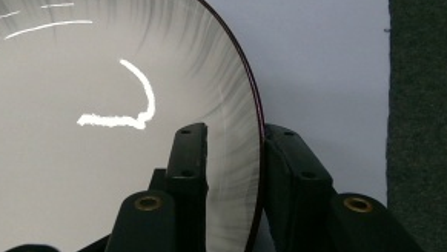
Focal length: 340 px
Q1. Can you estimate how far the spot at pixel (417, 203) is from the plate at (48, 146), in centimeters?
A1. 78 centimeters

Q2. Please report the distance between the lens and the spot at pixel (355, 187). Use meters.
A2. 0.13 meters

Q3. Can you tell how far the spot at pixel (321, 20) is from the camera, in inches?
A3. 6 inches

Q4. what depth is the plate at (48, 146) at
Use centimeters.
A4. 14 centimeters

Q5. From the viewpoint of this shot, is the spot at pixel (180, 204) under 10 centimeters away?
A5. Yep

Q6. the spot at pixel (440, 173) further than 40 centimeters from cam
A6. Yep

